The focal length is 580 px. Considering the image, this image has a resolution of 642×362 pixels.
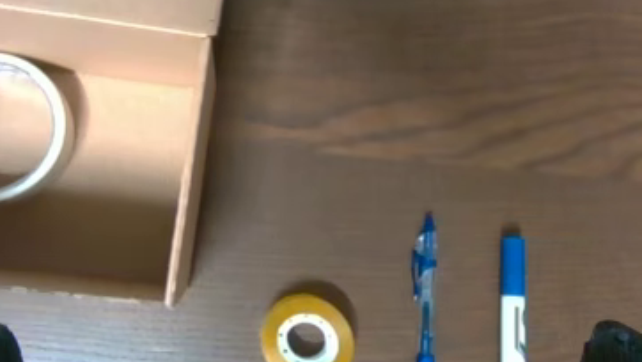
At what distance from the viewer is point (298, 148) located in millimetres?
383

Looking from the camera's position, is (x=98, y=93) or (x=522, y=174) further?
(x=522, y=174)

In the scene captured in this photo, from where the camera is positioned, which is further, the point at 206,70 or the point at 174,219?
the point at 174,219

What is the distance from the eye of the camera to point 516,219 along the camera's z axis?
0.401 m

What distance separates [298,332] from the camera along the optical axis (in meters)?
0.365

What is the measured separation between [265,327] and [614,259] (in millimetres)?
246

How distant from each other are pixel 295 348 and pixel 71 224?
6.29 inches

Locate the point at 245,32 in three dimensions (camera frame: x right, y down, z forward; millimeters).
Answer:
(-51, -100, 385)

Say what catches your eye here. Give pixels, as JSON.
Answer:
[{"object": "box", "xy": [185, 180]}]

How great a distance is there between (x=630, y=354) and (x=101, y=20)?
26.4 centimetres

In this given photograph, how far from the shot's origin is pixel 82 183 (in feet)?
1.172

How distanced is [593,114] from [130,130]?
1.056 ft

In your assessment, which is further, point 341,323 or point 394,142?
point 394,142

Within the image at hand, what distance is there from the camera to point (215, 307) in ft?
1.200

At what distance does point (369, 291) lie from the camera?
38.1cm

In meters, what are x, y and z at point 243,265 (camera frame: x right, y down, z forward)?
(-0.050, 0.054, 0.371)

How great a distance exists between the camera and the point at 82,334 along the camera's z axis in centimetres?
35.2

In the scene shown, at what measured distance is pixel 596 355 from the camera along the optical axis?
0.095 m
